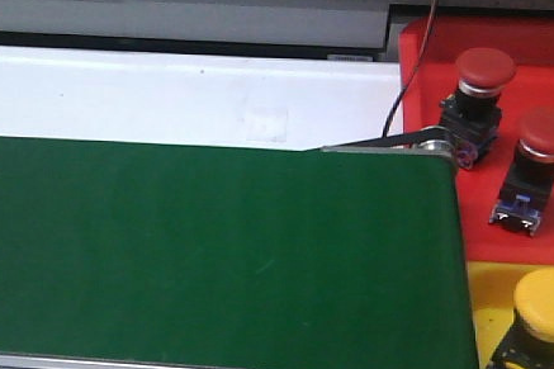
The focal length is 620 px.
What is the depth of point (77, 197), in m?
0.35
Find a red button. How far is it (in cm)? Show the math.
Position in the image: (484, 67)
Opposite edges: (457, 67), (515, 67)
Apparent size = 515 - 457 = 58 px
Physical size ~ 3.6 cm
Depth = focal length * physical size / apparent size = 620 * 3.6 / 58 = 38.5 cm
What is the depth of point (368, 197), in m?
0.34
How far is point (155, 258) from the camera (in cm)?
32.4
